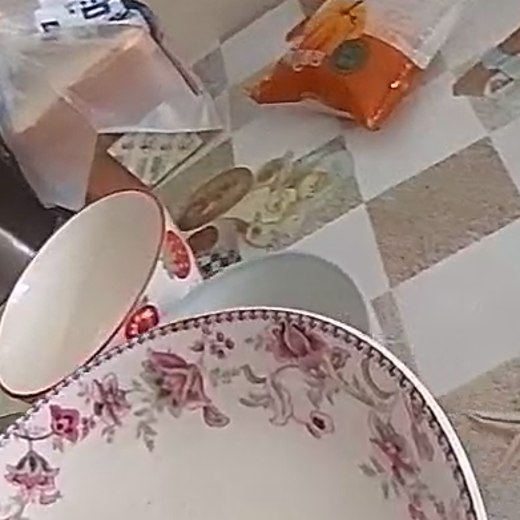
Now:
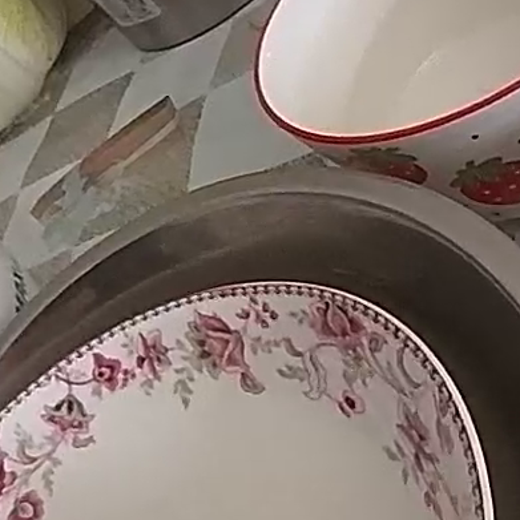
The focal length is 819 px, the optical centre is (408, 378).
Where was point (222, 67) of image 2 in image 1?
hidden
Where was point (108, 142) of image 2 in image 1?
out of view
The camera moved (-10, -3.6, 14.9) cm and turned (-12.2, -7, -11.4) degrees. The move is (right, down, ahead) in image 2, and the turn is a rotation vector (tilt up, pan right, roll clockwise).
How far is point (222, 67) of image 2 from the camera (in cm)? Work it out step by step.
Same point in image 1: hidden, so can't triangulate
Depth by eye ≈ 34.8 cm
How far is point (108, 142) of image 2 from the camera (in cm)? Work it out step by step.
Same point in image 1: out of view, so can't triangulate
Depth by eye ≈ 37.1 cm
